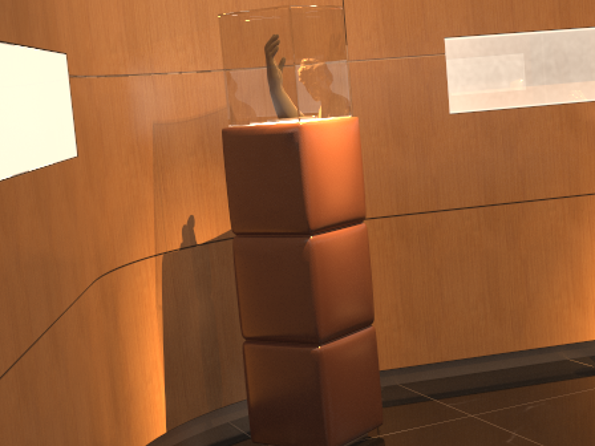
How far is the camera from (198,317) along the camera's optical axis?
577 cm

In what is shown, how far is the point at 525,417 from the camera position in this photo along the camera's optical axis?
5580 mm

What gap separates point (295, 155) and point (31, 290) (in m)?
1.69

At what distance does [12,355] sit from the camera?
3.37 m

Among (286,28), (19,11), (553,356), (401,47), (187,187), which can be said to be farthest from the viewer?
(553,356)

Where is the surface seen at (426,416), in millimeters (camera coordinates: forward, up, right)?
(5762, -953, 638)

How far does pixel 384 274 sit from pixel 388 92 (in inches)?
38.1

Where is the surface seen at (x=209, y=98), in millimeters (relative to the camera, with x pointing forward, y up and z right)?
(5808, 606, -429)

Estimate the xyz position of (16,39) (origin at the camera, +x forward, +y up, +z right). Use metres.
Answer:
(3.82, 0.58, -0.89)

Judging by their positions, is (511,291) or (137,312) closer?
(137,312)

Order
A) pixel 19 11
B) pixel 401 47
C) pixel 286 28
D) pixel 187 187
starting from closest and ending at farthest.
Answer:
1. pixel 19 11
2. pixel 286 28
3. pixel 187 187
4. pixel 401 47

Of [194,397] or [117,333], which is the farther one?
[194,397]

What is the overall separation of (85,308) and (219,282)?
1.35 m

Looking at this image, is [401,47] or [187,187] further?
[401,47]

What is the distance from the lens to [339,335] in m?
5.28

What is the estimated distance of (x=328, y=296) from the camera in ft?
17.0

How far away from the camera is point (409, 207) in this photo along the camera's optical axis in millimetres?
6291

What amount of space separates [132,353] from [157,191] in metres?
0.78

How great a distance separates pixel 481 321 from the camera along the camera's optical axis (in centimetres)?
643

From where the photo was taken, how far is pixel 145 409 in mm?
5374

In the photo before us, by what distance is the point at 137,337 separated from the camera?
5.34 metres

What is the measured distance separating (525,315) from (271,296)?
6.09 feet

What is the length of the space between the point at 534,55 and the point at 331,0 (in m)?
1.17
